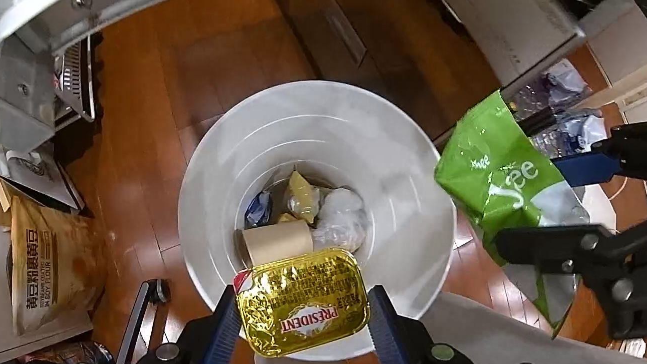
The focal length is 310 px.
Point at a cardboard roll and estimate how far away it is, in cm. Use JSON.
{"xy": [276, 240], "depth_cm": 42.3}
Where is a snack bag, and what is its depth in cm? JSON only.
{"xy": [505, 185], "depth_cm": 10.6}
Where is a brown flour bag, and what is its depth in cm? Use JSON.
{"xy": [52, 265], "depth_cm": 47.3}
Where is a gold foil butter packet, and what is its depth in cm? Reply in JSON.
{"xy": [303, 300], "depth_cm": 11.0}
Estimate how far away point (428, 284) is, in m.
0.295
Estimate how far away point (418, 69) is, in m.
0.392
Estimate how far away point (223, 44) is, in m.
0.818
